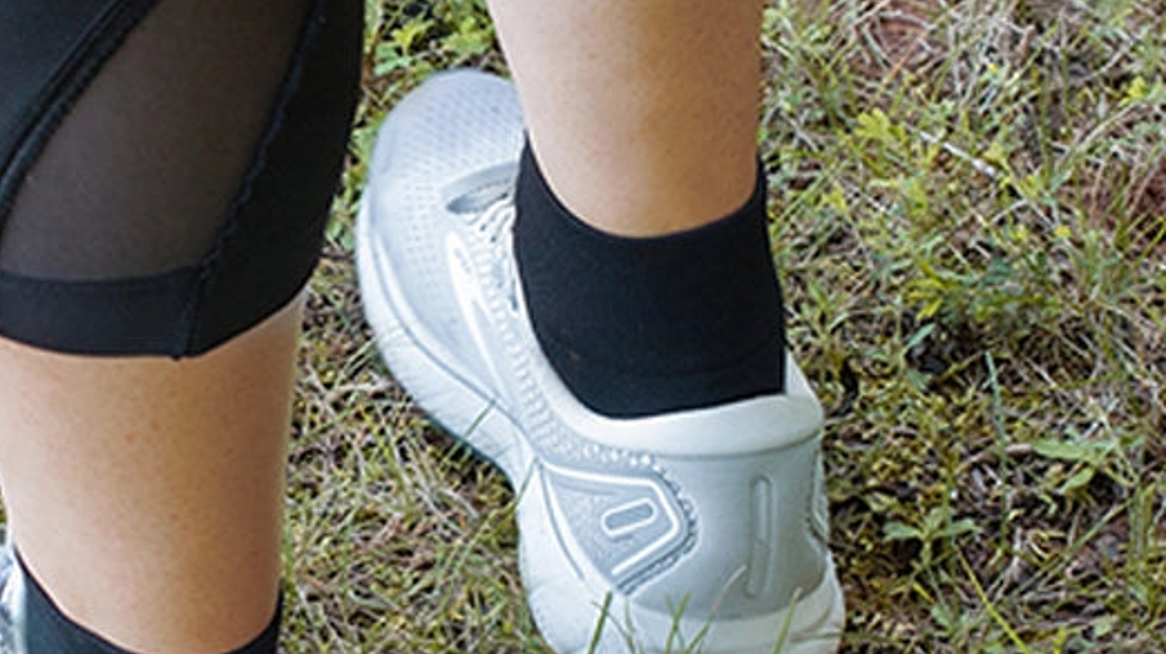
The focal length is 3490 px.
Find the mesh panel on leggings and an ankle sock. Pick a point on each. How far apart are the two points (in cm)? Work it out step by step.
Mesh panel on leggings: pixel (188, 79), depth ≈ 83.5 cm
Ankle sock: pixel (651, 304), depth ≈ 105.6 cm
Gap across the image ≈ 14.4 cm
Depth gap = 105.6 − 83.5 = 22.1 cm
Total distance = √(gap across the image² + depth gap²) = √(14.4² + 22.1²) = 26.4 cm
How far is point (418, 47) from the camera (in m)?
1.377
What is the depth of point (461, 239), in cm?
119.0
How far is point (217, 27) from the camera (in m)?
0.833
